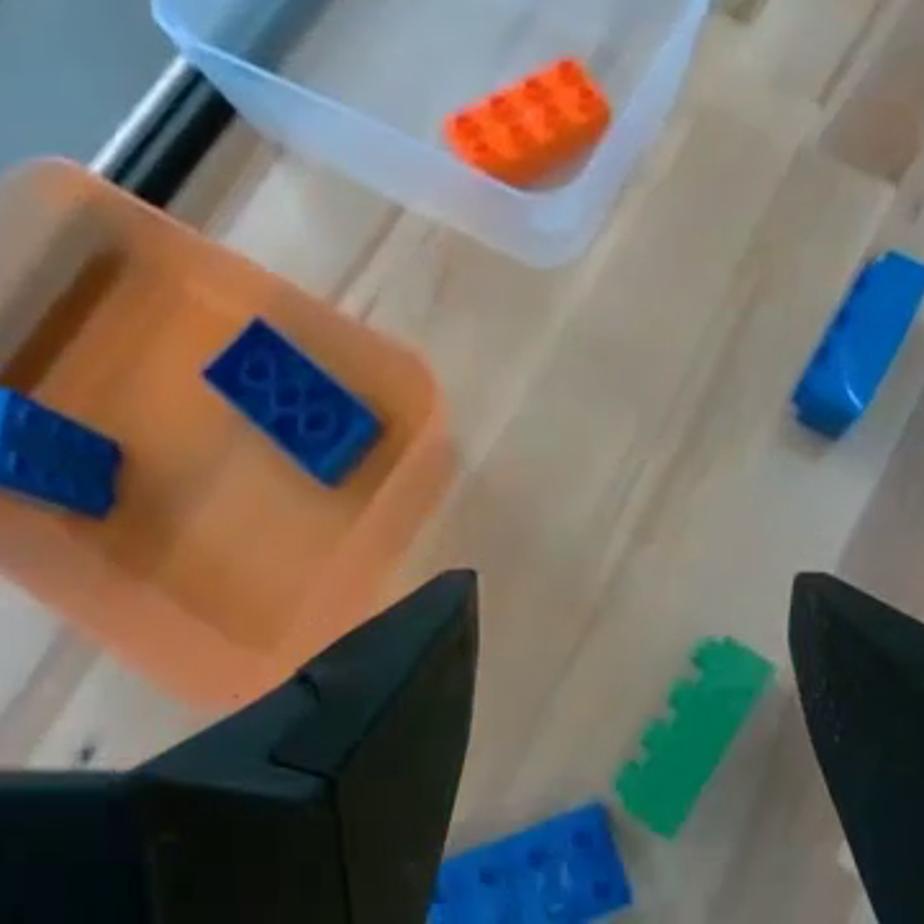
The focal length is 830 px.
**Question:** For alignment with the gripper, which side of the frame should the orange bin @ (x=80, y=304) be shifted toward?
**Answer:** Right

**Question:** Considering only the image, should the blue block @ (x=871, y=322) be slid left or right to align with the gripper?
**Answer:** Left

